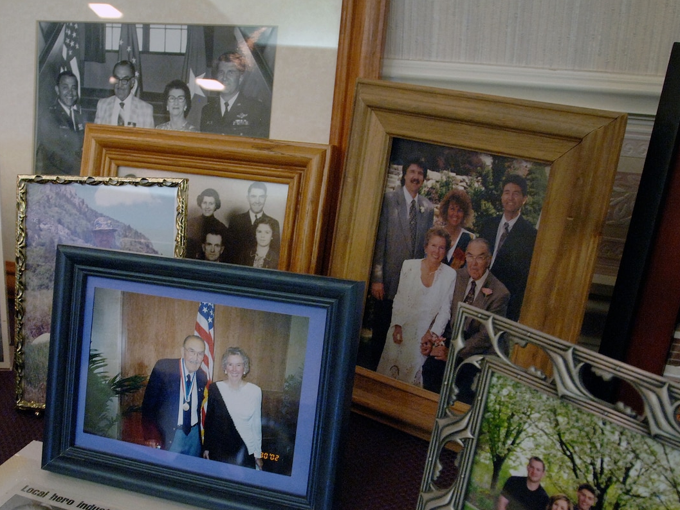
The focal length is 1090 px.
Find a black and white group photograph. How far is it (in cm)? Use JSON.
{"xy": [148, 81], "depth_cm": 95.8}
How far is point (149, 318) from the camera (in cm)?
77.0
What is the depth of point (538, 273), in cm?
76.7
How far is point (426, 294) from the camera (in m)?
0.817
